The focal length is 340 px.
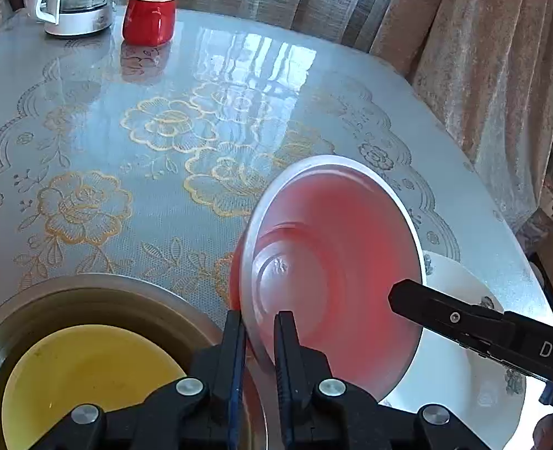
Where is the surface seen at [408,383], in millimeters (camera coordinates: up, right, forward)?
(-127, 109, 240)

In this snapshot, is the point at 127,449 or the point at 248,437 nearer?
the point at 127,449

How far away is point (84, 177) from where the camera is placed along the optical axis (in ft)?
0.95

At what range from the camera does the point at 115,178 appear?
301mm

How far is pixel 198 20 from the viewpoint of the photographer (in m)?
0.63

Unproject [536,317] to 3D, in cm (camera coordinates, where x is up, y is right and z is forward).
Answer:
(-13.6, 39.8, 39.1)

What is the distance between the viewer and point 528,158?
1142 mm

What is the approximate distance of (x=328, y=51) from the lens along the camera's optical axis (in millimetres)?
731

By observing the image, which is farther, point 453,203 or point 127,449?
point 453,203

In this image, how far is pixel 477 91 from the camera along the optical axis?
2.822 feet

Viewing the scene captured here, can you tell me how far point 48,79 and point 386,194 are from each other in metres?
0.46

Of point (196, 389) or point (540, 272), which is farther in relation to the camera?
point (540, 272)

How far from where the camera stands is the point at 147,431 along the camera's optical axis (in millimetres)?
59

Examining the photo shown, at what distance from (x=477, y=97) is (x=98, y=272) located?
108.5 cm

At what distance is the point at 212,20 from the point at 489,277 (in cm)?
73.3

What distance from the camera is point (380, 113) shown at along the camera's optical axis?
1.924 ft

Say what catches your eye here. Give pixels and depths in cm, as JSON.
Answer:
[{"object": "yellow bowl", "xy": [84, 375], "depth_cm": 17.6}, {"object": "metal basin", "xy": [1, 342], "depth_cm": 14.0}, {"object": "desk", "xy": [94, 110], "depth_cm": 35.4}, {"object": "red mug", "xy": [148, 16], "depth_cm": 44.0}]

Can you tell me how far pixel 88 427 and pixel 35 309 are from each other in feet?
0.47
